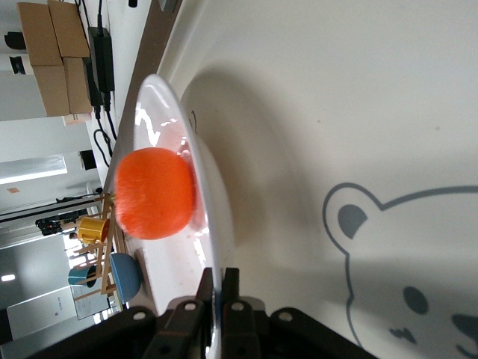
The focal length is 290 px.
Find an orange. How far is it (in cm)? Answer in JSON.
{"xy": [153, 179], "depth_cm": 20.9}
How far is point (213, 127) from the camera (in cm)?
22.8
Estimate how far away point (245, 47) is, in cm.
17.2
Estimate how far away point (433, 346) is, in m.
0.11
